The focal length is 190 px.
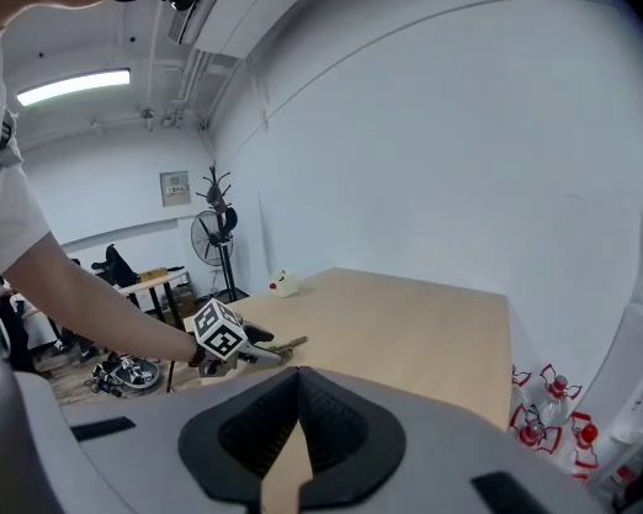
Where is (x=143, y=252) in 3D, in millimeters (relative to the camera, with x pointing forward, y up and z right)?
(2202, 144, -2823)

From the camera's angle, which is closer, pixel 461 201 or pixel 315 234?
pixel 461 201

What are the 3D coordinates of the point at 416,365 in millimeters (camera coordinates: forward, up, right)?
(393, -259, 241)

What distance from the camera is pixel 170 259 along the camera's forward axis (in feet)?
8.271

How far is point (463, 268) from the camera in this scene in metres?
0.767

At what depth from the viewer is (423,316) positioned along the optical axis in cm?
60.2

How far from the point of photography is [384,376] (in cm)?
37.3

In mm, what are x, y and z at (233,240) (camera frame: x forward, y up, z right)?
(2828, 281, -1429)

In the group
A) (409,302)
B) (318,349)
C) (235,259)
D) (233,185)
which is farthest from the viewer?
(235,259)

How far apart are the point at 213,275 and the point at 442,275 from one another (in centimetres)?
338.4

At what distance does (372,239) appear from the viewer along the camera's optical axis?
1.103 m

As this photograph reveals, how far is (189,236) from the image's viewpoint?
2716 millimetres

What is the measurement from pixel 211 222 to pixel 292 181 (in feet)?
5.673

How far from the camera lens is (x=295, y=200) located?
1543 mm

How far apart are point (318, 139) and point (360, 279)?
1.004 m

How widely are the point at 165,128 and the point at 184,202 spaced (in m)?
1.383

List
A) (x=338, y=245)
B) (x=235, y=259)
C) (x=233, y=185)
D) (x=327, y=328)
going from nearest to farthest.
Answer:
(x=327, y=328) → (x=338, y=245) → (x=233, y=185) → (x=235, y=259)

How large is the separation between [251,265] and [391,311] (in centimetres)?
218.5

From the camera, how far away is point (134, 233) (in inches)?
82.18

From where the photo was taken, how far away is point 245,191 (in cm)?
217.6

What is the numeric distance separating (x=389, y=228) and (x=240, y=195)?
80.13 inches

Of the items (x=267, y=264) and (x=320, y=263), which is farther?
(x=267, y=264)

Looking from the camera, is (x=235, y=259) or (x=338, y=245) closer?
(x=338, y=245)
